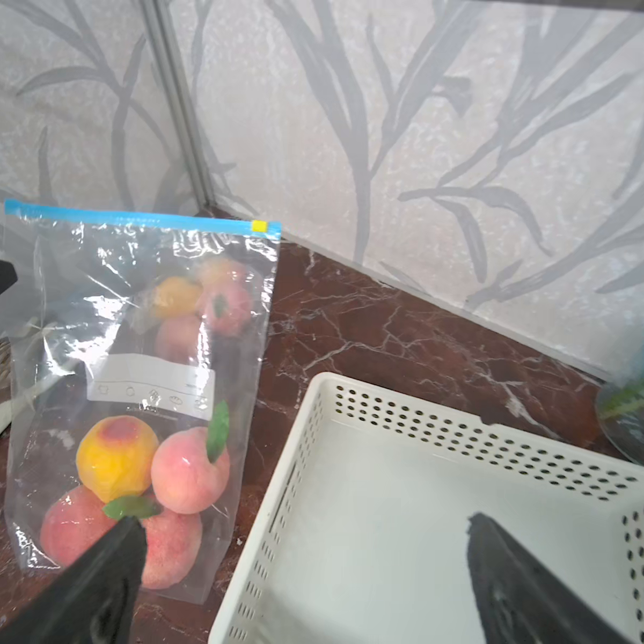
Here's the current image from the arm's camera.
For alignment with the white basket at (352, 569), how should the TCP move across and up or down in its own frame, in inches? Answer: right: 1.9 in and down: 10.9 in
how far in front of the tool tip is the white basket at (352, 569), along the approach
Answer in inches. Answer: 6.3 in
